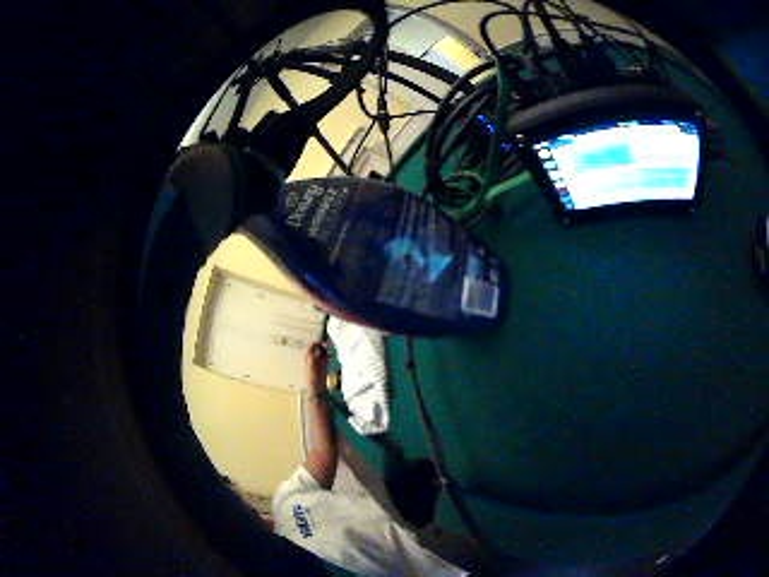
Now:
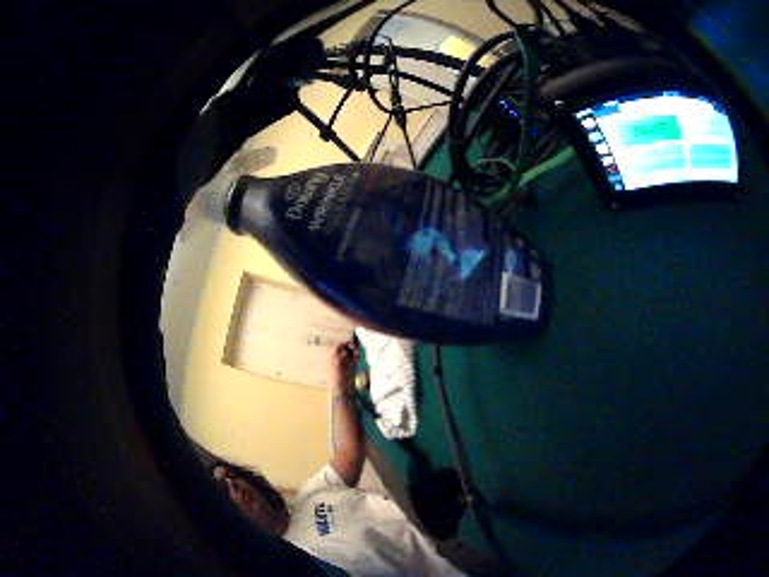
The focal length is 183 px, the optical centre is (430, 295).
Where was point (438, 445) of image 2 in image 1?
[412, 439]
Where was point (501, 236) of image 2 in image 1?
[464, 246]
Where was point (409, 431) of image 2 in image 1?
[382, 426]
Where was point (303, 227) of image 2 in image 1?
[302, 233]
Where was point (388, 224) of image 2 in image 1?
[371, 233]
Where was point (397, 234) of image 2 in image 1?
[378, 242]
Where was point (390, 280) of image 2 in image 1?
[371, 280]
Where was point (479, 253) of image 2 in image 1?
[445, 260]
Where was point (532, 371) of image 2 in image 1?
[492, 363]
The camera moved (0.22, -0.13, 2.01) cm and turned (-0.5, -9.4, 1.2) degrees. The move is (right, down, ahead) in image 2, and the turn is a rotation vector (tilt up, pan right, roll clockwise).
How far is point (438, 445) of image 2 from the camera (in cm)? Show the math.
In image 1: (412, 439)
Lens distortion: too large to triangulate
Depth ≈ 21.4 cm
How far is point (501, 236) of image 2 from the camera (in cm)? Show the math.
In image 1: (464, 246)
Lens distortion: small
With the camera's turn undone = (464, 246) rotated by (0.5, 9.4, -1.2) degrees = (495, 241)
Shift in x = 495 - 501 = -6 px, too small to triangulate
Depth ≈ 11.7 cm
